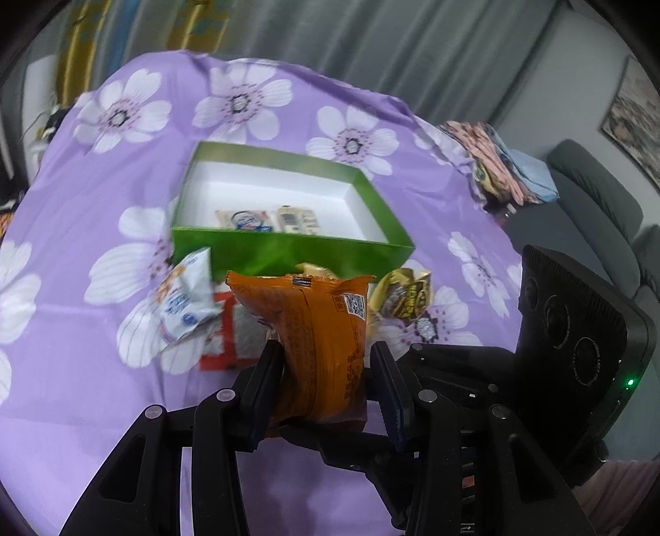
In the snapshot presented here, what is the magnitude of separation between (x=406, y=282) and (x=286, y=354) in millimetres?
213

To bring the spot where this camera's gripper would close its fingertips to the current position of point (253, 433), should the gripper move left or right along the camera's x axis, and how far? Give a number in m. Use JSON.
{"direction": "left", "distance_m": 0.023}

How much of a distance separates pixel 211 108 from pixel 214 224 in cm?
34.2

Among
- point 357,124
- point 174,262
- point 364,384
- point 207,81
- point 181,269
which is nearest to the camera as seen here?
point 364,384

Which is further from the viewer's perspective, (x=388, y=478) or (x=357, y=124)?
(x=357, y=124)

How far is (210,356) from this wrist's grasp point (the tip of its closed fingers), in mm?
115

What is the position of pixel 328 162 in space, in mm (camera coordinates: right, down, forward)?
(2, -194, 381)

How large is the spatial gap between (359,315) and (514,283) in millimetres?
760

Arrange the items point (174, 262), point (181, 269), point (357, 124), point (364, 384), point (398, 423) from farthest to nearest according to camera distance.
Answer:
point (357, 124)
point (174, 262)
point (181, 269)
point (364, 384)
point (398, 423)

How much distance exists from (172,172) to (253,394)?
38.8 centimetres

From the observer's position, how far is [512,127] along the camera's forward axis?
100.0cm

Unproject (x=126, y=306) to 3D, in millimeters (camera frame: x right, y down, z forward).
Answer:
(-188, 24, 183)

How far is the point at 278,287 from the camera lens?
112mm

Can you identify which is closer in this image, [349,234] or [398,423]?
[398,423]

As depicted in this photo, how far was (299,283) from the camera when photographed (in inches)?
4.78

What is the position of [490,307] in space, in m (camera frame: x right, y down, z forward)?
(0.325, 0.052, 0.429)

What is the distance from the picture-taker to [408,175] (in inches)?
24.34

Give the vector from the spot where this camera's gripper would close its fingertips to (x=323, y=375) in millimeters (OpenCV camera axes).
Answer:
(-1, 2, -35)

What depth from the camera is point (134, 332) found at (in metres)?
0.17

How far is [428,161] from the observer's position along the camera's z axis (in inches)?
24.13

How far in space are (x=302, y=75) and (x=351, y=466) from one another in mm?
668

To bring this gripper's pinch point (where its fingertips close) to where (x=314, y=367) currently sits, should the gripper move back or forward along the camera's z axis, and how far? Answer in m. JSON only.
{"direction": "back", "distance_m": 0.035}

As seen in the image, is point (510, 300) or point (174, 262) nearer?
point (174, 262)

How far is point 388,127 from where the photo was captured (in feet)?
1.88

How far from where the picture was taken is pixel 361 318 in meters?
0.11

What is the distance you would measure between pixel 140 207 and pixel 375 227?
33.5 centimetres

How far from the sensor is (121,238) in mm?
218
